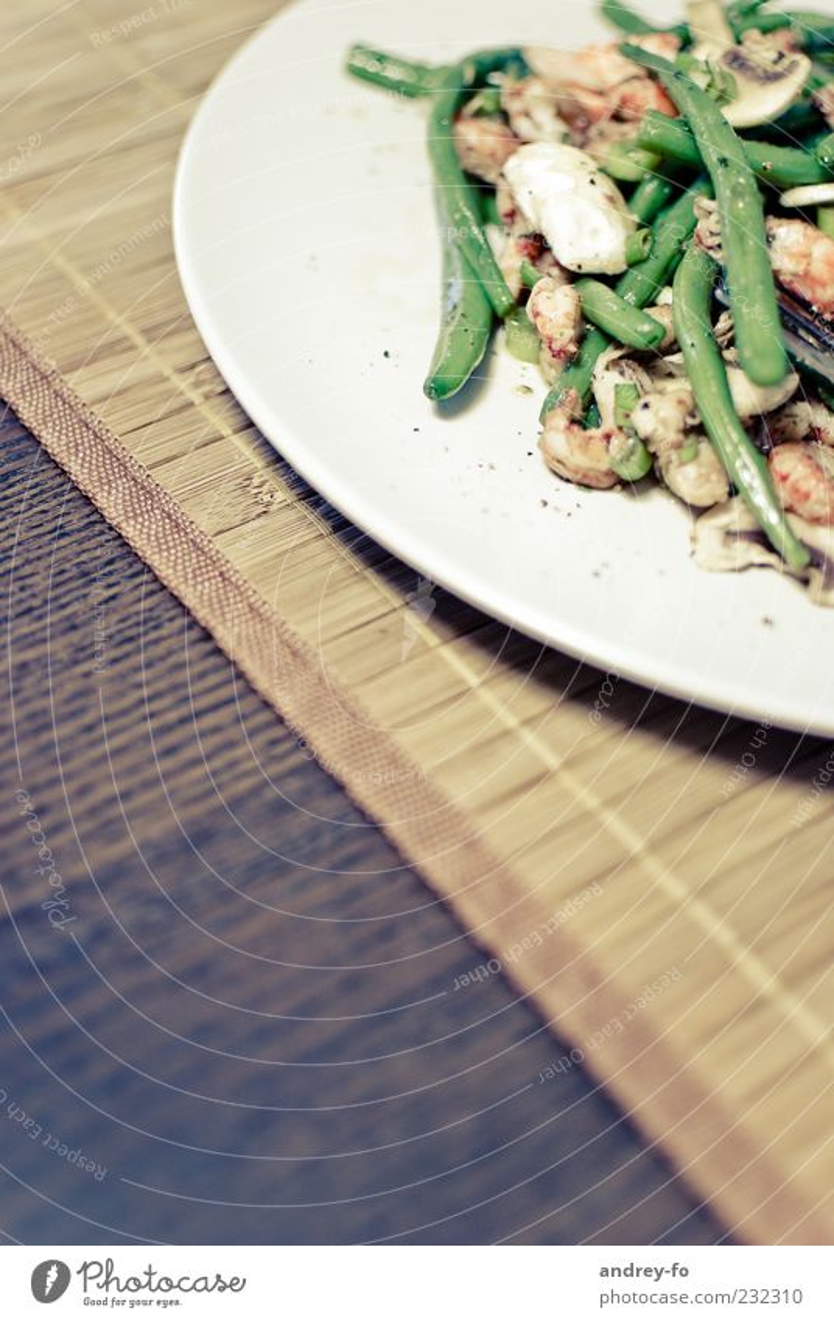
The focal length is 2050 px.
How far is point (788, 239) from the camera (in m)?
0.487
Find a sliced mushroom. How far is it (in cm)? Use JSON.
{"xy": [763, 81], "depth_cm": 51.4}
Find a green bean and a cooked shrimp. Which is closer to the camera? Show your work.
Green bean: pixel (735, 223), depth ≈ 48.6 cm
Cooked shrimp: pixel (602, 83), depth ≈ 53.9 cm
Depths: 48.6 < 53.9
Closer: green bean
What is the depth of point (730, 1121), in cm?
40.7
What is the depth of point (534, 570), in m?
0.456
